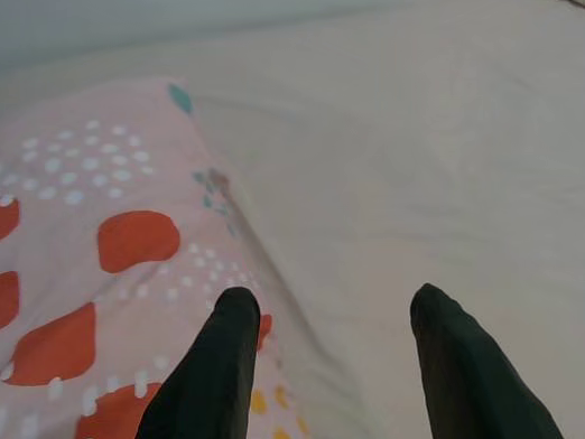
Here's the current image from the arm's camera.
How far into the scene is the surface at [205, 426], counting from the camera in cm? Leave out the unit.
6.3
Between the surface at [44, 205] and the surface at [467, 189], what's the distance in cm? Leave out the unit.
45.4
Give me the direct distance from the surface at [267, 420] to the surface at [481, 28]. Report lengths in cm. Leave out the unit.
85.4
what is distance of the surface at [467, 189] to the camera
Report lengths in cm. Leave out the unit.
55.7
